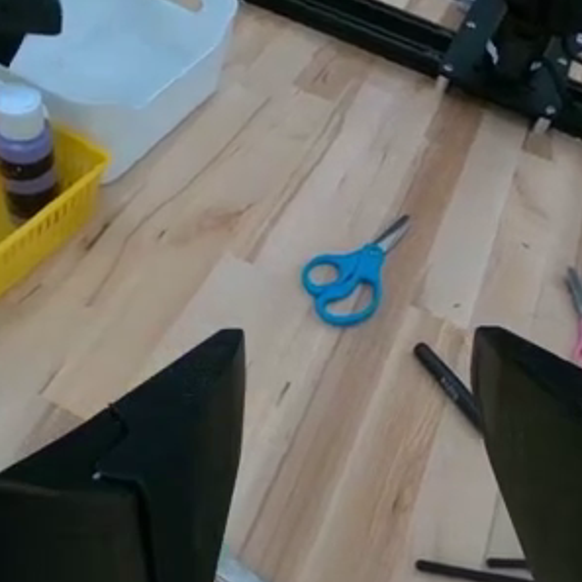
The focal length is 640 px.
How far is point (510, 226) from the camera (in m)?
0.526
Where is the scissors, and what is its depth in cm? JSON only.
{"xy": [357, 265], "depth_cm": 45.4}
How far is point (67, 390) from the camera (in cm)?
35.6
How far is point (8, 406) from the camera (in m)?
0.344
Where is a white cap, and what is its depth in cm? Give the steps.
Location: (18, 98)
Edges: (17, 85), (17, 140)
Apparent size = 140 - 85 = 55 px
Actual size ~ 3.1 cm
Depth = focal length * actual size / apparent size = 640 * 3.1 / 55 = 36.1 cm
